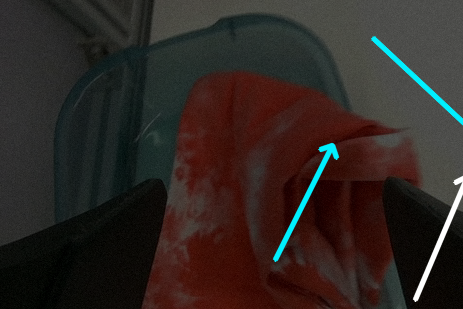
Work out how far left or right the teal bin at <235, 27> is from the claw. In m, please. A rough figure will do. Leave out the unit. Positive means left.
0.03
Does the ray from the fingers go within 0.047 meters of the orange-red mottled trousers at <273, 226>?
nope
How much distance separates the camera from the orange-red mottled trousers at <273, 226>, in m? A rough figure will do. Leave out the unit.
0.21
